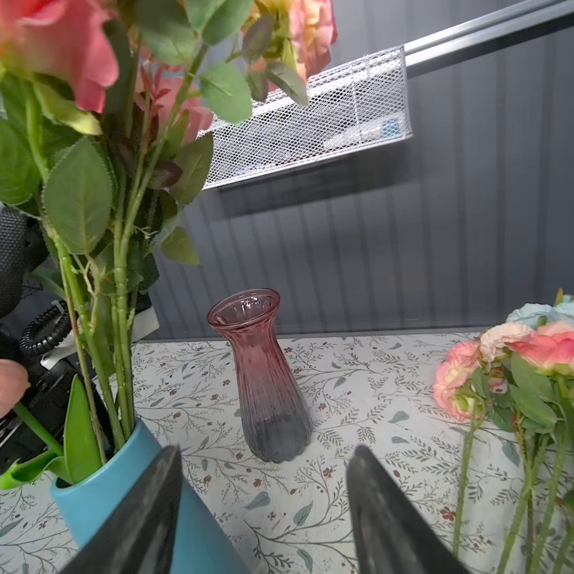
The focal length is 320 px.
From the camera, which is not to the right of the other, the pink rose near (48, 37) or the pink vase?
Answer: The pink rose.
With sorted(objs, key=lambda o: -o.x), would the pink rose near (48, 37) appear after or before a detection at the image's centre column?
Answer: After.
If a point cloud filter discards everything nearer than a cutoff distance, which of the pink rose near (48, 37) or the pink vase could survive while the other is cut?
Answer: The pink vase.
